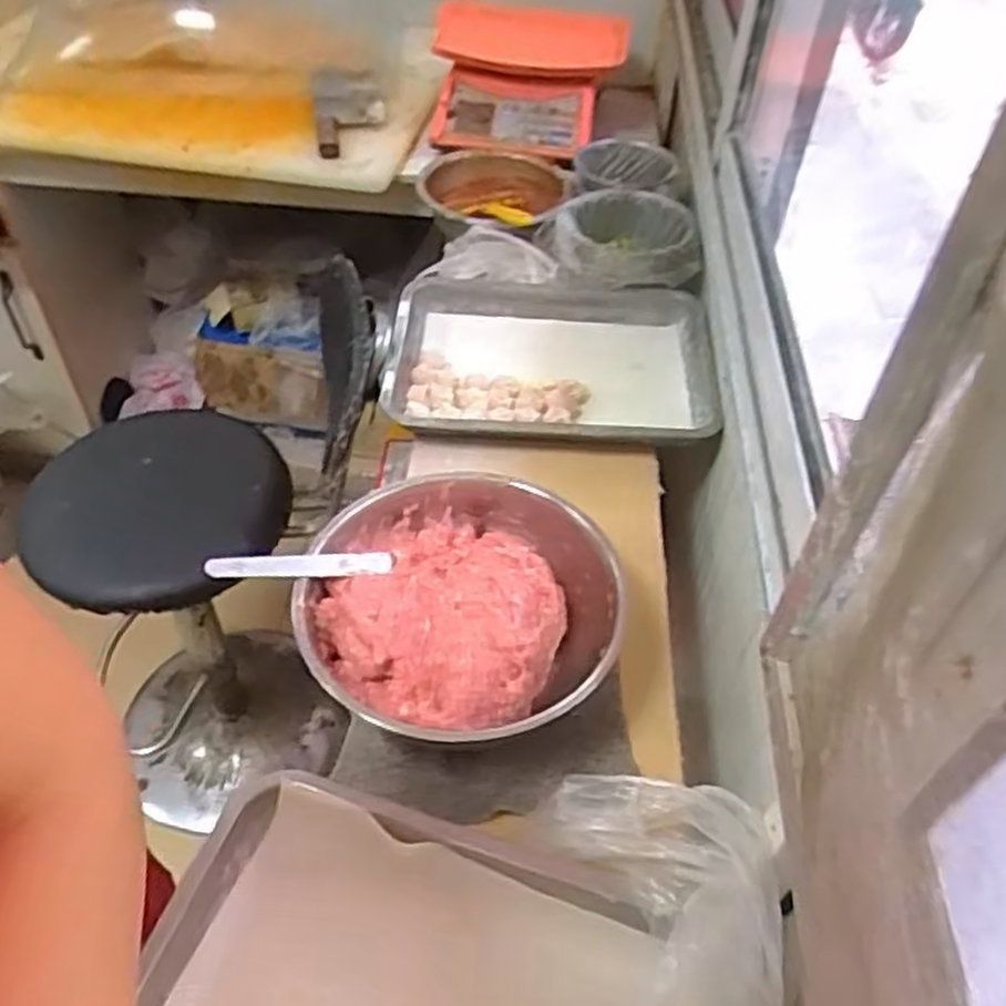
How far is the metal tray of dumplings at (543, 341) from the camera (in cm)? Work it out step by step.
Opposite edges: (385, 364), (716, 380)
Physical size ≈ 37.1 cm
Apparent size = √((716 - 385)² + (380 - 364)²) = 331 px
Focal length ≈ 840 px
Depth = focal length × physical size / apparent size = 840 × 37.1 / 331 = 94.2 cm
